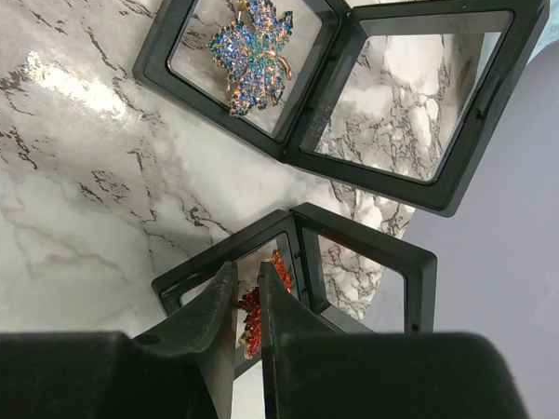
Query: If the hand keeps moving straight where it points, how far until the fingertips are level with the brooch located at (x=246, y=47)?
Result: roughly 40 mm
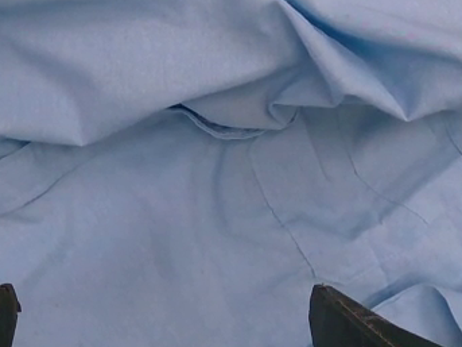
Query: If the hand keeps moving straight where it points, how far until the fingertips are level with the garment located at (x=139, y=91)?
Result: roughly 127 mm
